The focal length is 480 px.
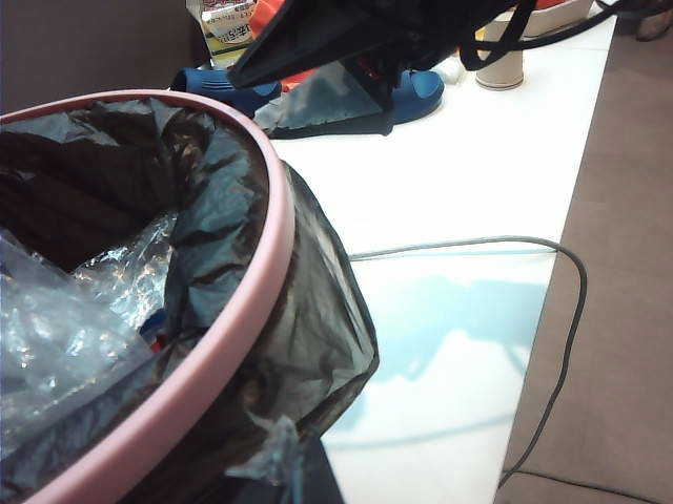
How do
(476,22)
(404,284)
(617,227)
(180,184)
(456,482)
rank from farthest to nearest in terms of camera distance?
(617,227) → (404,284) → (456,482) → (476,22) → (180,184)

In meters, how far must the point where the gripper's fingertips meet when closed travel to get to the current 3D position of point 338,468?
0.30

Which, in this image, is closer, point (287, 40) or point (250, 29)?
point (287, 40)

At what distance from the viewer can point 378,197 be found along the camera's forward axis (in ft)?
2.01

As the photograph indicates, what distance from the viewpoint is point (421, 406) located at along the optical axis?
39.6 cm

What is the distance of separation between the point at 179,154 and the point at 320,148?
1.737 feet

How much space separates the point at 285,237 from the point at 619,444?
4.391 feet

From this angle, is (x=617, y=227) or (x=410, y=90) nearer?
(x=410, y=90)

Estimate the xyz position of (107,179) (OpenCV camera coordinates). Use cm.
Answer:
(-11.7, -3.7, 23.7)

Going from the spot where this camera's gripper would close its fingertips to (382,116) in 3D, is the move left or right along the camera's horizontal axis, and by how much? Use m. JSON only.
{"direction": "right", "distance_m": 0.030}

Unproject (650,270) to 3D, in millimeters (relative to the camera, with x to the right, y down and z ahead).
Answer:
(978, 55, 1538)

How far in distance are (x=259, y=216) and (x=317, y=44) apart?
0.12 meters

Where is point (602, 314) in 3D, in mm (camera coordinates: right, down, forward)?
(772, 184, 1444)

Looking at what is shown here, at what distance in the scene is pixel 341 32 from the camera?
0.21 meters

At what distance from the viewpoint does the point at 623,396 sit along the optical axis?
1256mm

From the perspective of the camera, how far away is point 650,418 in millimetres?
1207

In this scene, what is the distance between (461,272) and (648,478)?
985 millimetres

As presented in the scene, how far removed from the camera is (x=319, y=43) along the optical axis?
0.21 m

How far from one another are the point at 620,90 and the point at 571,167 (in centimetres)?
217.7

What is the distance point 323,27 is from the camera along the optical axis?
0.22m

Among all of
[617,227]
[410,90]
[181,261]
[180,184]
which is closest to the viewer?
[181,261]

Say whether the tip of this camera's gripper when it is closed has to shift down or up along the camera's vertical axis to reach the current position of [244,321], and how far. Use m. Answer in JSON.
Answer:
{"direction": "up", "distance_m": 0.023}

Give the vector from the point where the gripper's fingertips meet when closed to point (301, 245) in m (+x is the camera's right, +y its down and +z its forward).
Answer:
(-0.004, -0.040, 0.048)

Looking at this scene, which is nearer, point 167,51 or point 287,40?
point 287,40

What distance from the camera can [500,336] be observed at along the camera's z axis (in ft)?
1.43

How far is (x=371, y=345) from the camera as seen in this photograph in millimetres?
154

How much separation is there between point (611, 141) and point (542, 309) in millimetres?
1959
